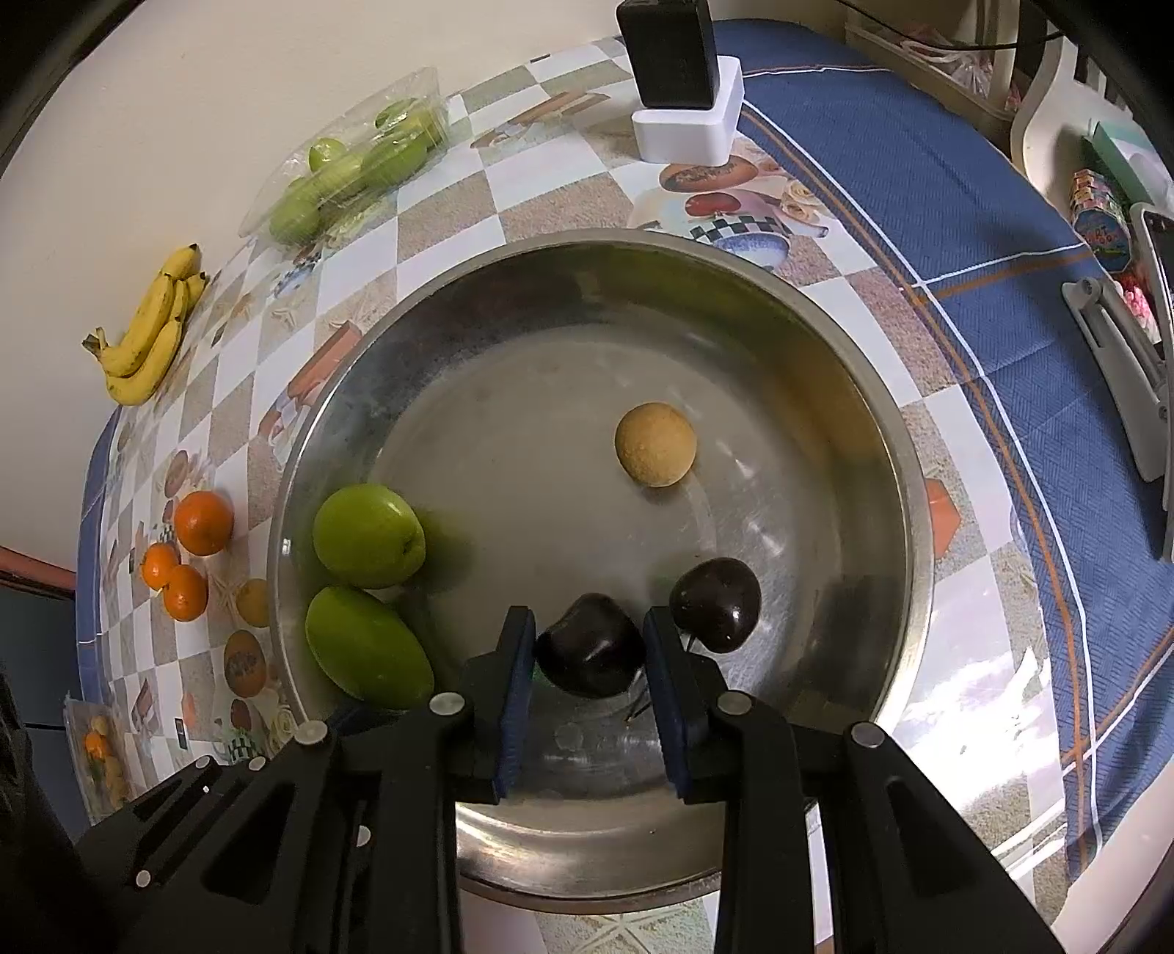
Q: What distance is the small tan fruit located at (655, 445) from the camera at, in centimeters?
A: About 13.1 centimeters.
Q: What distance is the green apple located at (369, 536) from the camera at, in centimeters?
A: About 14.3 centimeters.
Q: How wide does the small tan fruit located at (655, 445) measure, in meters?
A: About 0.025 meters.
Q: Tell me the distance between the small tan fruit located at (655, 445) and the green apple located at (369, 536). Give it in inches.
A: About 4.0 inches.
